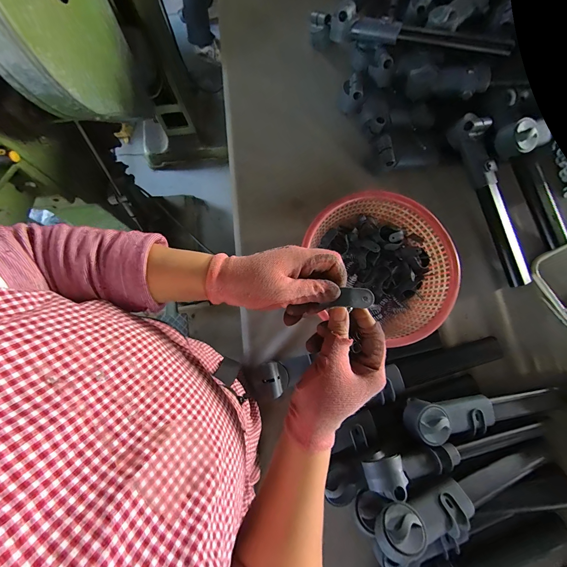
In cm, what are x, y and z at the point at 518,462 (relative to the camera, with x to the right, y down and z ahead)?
(43.8, 33.3, 51.8)

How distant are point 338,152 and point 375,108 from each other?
125 mm

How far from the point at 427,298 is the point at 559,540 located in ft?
1.592

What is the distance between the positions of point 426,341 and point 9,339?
0.632 m

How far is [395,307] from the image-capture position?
0.604 meters

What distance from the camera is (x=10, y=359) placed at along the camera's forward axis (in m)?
0.165

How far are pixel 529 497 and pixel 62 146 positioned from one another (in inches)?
49.38

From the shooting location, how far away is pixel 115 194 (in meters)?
0.874

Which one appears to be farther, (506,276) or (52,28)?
(506,276)

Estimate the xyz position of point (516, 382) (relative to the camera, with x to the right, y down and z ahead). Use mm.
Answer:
(473, 201, 564)

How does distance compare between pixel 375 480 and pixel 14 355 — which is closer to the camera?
pixel 14 355

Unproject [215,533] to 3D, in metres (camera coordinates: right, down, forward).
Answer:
(-0.045, 0.164, 0.182)

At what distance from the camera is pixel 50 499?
0.143 metres

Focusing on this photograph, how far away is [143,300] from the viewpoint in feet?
0.927

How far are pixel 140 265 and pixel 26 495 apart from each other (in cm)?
17.9

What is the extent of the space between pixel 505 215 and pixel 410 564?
27.74 inches

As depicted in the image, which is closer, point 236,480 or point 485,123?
point 236,480

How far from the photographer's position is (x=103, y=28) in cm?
66.3

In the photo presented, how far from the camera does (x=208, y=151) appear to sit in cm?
144.2

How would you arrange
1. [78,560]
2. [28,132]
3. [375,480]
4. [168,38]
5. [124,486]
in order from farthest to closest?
[168,38] > [28,132] > [375,480] > [124,486] > [78,560]

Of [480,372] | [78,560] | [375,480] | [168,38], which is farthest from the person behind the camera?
[168,38]

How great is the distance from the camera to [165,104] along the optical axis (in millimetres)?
1209

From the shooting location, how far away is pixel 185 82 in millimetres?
1199
